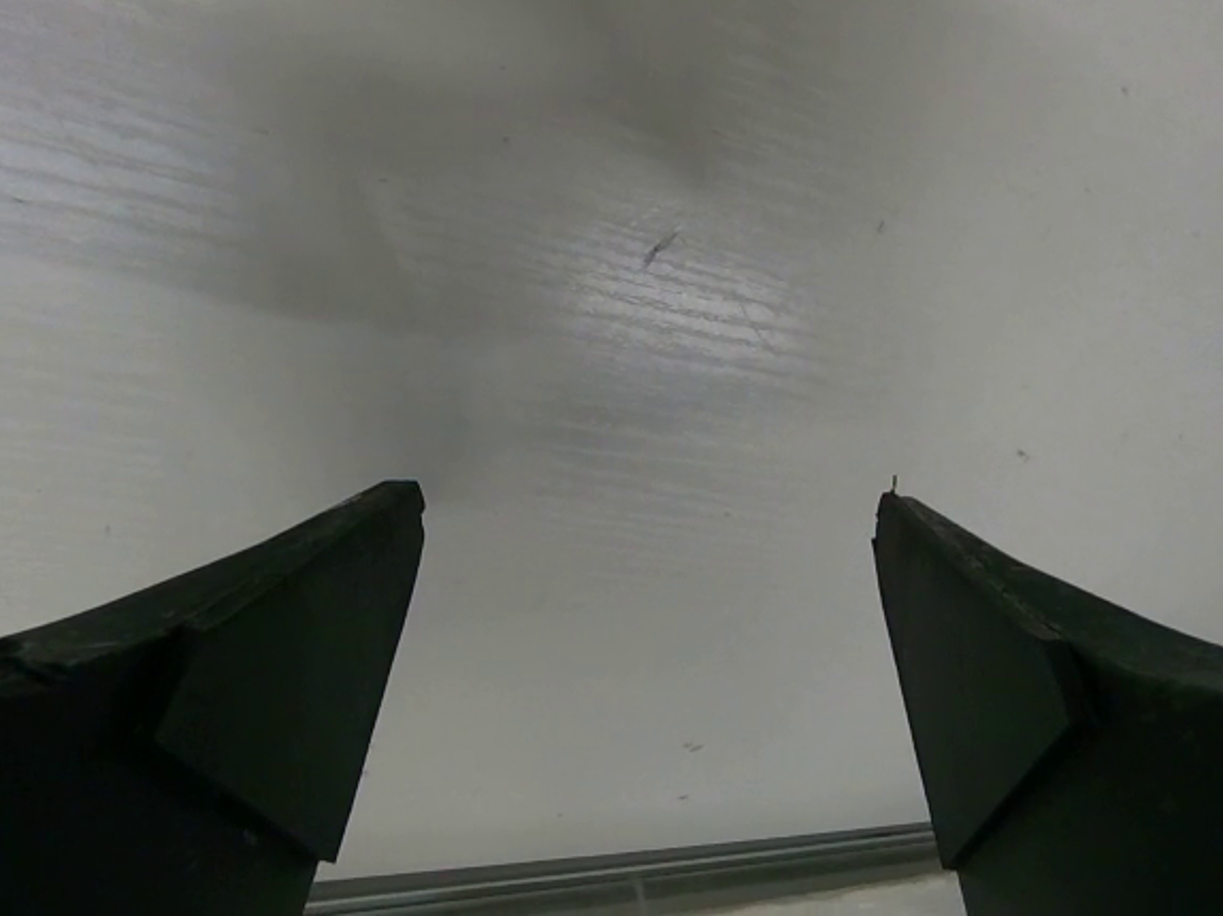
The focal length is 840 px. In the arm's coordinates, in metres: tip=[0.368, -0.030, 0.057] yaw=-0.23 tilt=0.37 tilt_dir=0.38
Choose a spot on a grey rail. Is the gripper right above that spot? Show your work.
Grey rail: pixel (636, 874)
Where the gripper would land: (588, 362)
Error right in the image ≈ 0.005 m
Error up in the image ≈ -0.297 m
Image right, in the arm's axes = (cos(yaw), sin(yaw)) = (cos(-0.23), sin(-0.23)) = (0.974, -0.228)
Image up, in the arm's axes = (-sin(yaw), cos(yaw)) = (0.228, 0.974)
Move = error right × image right + error up × image up = 0.005 × (0.974, -0.228) + (-0.297) × (0.228, 0.974) = (-0.063, -0.290) m
Goal = tip + move = (0.368, -0.030) + (-0.063, -0.290) = (0.305, -0.320) m
Length of the move = √((-0.063)² + (-0.290)²) = 0.297 m
Lined up (within 0.02 m)? 0.297 ≥ 0.02, so no
